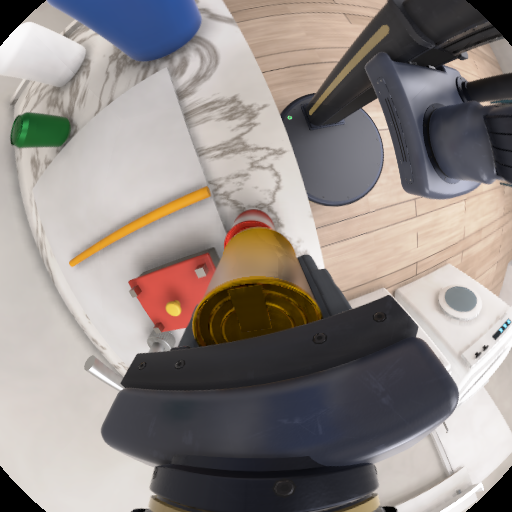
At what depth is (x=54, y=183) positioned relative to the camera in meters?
0.25

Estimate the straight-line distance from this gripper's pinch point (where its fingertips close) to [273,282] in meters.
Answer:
0.08

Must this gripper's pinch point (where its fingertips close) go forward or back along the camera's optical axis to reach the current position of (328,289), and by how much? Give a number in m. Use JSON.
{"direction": "back", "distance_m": 0.058}

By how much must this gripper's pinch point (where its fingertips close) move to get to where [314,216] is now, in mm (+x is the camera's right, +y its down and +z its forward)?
(350, -258, 1004)

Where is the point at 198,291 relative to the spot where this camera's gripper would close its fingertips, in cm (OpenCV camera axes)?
(-8.8, 3.3, 12.2)

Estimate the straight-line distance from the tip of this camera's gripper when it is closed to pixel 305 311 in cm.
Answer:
7.3

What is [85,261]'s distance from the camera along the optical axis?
0.31 m

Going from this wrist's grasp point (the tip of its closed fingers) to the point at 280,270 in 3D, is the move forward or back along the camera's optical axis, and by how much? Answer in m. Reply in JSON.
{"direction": "back", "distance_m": 0.068}

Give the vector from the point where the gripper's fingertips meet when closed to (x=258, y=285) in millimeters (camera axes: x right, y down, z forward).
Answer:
(-4, -7, -77)

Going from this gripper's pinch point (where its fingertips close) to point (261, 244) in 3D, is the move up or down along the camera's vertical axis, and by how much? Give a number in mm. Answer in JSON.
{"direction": "up", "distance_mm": 25}

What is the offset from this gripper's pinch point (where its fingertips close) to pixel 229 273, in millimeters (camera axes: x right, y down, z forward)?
(-17, -11, -68)

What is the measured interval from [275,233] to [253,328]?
0.08 m

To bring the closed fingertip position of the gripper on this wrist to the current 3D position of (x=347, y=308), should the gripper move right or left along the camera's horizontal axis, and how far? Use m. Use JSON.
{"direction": "right", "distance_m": 0.035}

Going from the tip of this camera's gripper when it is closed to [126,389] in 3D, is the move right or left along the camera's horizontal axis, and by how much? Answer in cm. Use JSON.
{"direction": "left", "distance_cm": 5.5}

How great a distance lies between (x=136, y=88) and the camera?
19.9 cm

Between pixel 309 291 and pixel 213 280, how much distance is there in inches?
1.80

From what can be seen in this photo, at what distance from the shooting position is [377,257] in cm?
124.9

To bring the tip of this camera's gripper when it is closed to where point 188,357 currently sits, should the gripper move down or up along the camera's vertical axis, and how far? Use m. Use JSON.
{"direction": "down", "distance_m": 0.020}

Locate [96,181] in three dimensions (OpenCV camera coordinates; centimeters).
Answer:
(-28.1, -13.1, 25.5)
